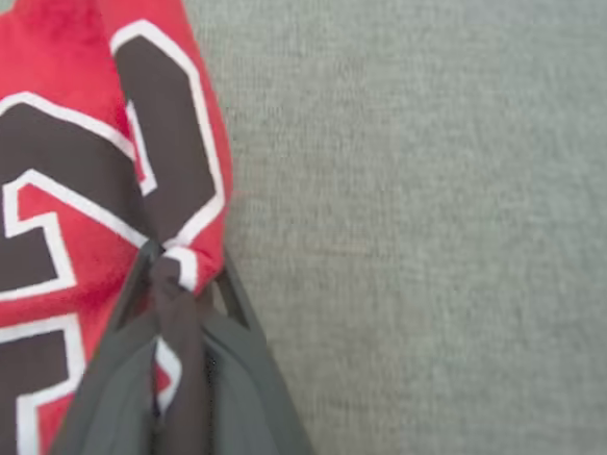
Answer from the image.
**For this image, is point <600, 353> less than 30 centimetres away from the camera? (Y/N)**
Y

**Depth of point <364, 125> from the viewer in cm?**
Roughly 15.0 centimetres

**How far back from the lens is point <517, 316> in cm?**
Roughly 12.2 centimetres

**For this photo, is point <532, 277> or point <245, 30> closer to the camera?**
Point <532, 277>

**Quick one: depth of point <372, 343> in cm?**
Roughly 11.6 centimetres

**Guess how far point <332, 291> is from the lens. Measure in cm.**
Roughly 12.2 centimetres

